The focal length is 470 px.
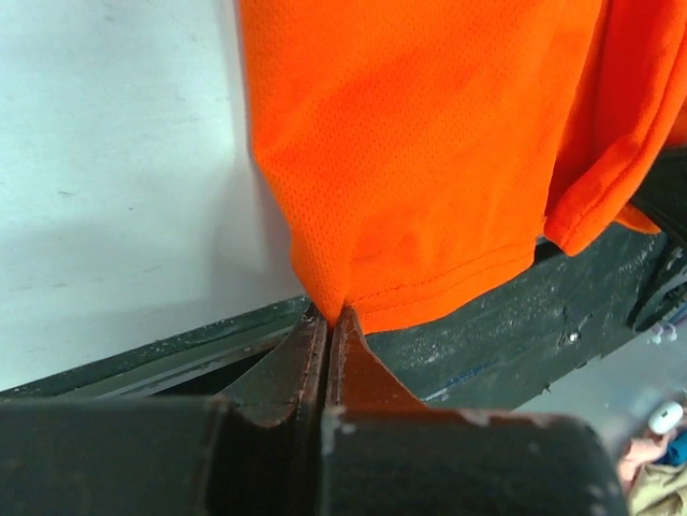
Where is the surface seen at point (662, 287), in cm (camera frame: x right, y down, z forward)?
(24.0, 2.2, 34.2)

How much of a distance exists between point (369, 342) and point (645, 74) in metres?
0.14

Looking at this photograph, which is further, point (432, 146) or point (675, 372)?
point (675, 372)

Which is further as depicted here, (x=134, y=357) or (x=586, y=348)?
(x=586, y=348)

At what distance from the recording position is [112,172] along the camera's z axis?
109mm

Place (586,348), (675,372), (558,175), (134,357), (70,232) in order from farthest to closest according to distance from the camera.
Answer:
(675,372), (586,348), (558,175), (134,357), (70,232)

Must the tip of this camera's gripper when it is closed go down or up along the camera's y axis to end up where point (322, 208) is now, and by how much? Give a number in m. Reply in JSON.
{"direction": "up", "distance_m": 0.033}

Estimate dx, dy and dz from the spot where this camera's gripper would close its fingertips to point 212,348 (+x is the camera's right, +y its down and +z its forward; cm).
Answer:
(-4.0, 1.1, 0.4)

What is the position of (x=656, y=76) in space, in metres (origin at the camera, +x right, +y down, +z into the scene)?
(0.104, -0.060, 0.151)

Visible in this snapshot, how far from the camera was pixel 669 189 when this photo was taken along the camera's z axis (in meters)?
0.20

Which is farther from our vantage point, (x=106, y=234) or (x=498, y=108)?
(x=498, y=108)

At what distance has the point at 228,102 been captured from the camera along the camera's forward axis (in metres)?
0.12

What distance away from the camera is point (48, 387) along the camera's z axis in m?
0.13

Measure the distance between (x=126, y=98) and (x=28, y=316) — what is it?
60 mm

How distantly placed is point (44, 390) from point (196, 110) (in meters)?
0.09

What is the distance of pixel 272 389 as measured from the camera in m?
0.08

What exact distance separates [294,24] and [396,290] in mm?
92

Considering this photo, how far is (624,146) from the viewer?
16.3 cm

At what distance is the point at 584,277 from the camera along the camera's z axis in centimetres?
28.3

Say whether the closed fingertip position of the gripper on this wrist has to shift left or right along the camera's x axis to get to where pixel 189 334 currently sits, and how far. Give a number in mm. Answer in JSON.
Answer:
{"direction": "left", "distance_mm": 45}

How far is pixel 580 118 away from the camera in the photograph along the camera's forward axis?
6.90 inches

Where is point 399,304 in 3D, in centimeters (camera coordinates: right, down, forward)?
(2.1, 1.7, 16.9)

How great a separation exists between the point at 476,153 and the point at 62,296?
12.7 centimetres

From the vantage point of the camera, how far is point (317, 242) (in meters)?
0.13

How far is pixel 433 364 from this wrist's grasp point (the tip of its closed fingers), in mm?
107

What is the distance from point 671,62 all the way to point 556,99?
0.04 m

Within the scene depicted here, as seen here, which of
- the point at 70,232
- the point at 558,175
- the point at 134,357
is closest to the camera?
the point at 70,232
